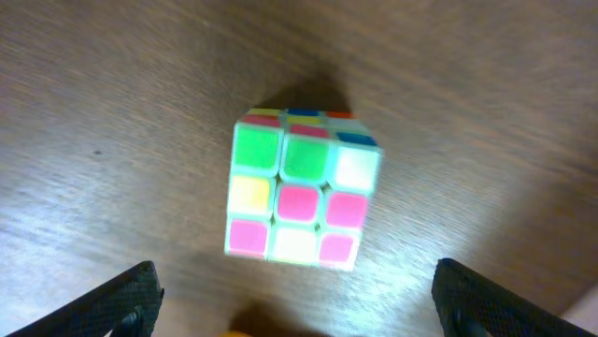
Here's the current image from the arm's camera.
Q: Are the gripper and the cube near (306, 158) aligned to within 4 centimetres?
A: yes
